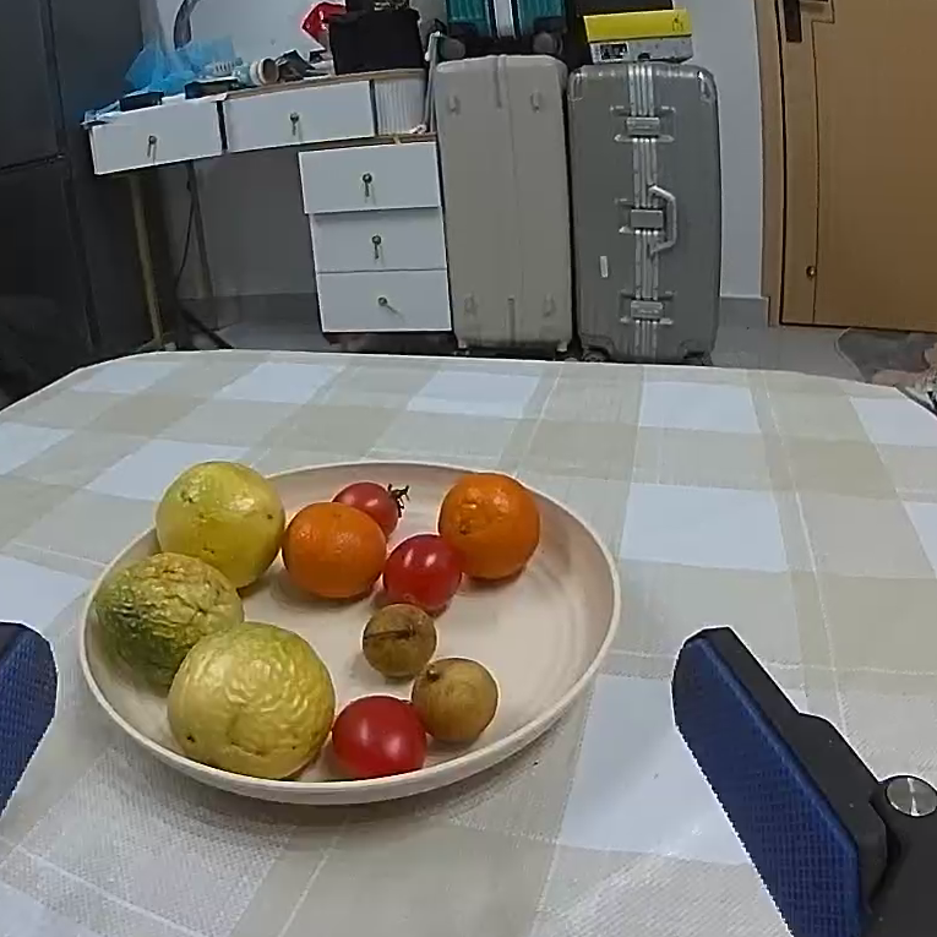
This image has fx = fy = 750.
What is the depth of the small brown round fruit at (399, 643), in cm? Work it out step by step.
Real span ≈ 2.6 cm
Endpoints: (399, 604), (399, 679)
Span in pixels = 679 − 604 = 75 px
Distance = focal length × real span ÷ span in pixels = 750 × 2.6 ÷ 75 = 26.0 cm
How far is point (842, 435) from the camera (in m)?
0.391
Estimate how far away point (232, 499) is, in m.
0.286
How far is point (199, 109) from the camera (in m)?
1.845
